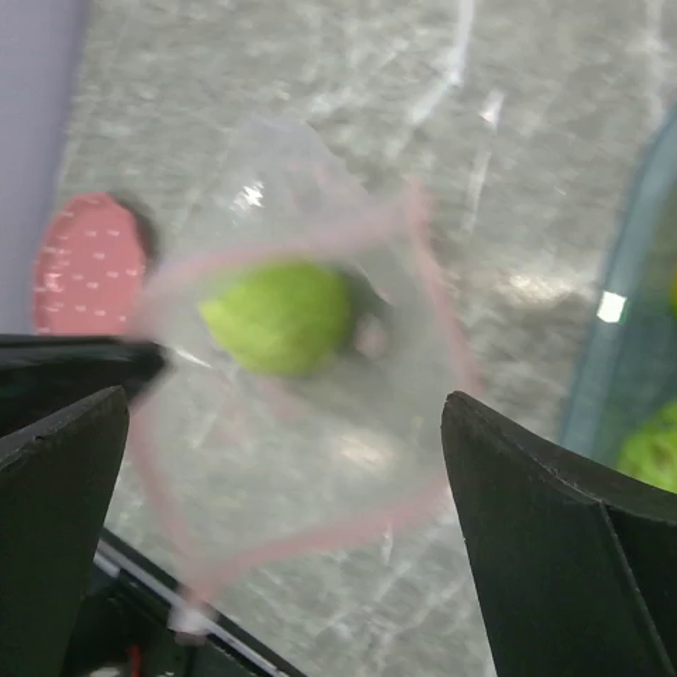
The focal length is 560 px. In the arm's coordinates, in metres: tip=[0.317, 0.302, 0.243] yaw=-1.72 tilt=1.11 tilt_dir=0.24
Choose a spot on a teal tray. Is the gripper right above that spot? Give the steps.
Teal tray: at (642, 363)
Spot straight below the gripper: (524, 397)
Offset right in the picture ≈ 0.062 m
Offset up in the picture ≈ 0.018 m
Picture right, in the arm's axes = (cos(yaw), sin(yaw)) = (cos(-1.72), sin(-1.72)) = (-0.149, -0.989)
Picture up, in the arm's axes = (-sin(yaw), cos(yaw)) = (0.989, -0.149)
Move = offset right × picture right + offset up × picture up = 0.062 × (-0.149, -0.989) + 0.018 × (0.989, -0.149) = (0.009, -0.064) m
Goal = tip + move = (0.317, 0.302) + (0.009, -0.064) = (0.326, 0.238) m
Length of the move = √(0.009² + (-0.064)²) = 0.065 m
Lined up (within 0.02 m)? 0.065 ≥ 0.02, so no
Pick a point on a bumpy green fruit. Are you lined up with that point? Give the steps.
Bumpy green fruit: at (281, 318)
Spot straight below the gripper: (524, 397)
Offset right in the picture ≈ -0.130 m
Offset up in the picture ≈ 0.050 m
Picture right, in the arm's axes = (cos(yaw), sin(yaw)) = (cos(-1.72), sin(-1.72)) = (-0.149, -0.989)
Picture up, in the arm's axes = (-sin(yaw), cos(yaw)) = (0.989, -0.149)
Move = offset right × picture right + offset up × picture up = -0.130 × (-0.149, -0.989) + 0.050 × (0.989, -0.149) = (0.069, 0.121) m
Goal = tip + move = (0.317, 0.302) + (0.069, 0.121) = (0.386, 0.423) m
Length of the move = √(0.069² + 0.121²) = 0.139 m
Lined up (within 0.02 m)? 0.139 ≥ 0.02, so no
